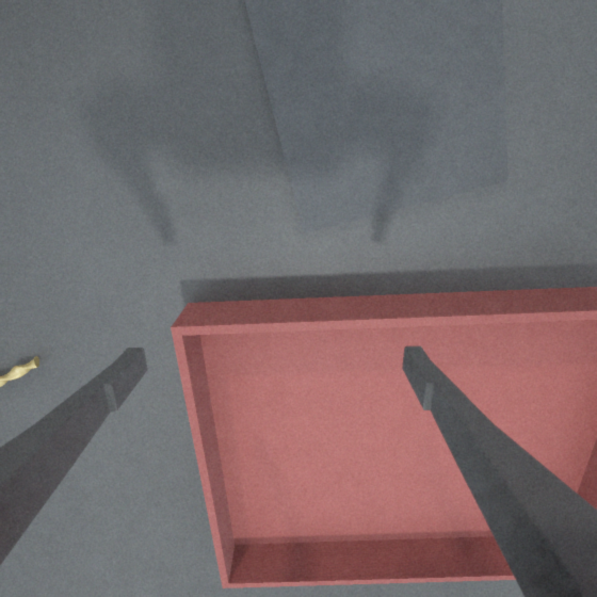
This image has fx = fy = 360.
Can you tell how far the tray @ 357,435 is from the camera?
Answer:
From the look of it, the tray @ 357,435 is 245 millimeters from the camera.
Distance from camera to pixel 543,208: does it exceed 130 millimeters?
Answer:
yes
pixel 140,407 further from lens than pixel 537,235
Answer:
yes
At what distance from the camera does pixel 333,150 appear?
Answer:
From the viewpoint of this photo, pixel 333,150 is 176 millimeters away.
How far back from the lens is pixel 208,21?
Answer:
The camera is separated from pixel 208,21 by 159 millimeters.
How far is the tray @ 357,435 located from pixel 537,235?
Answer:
The distance from the tray @ 357,435 to pixel 537,235 is 164 millimeters.
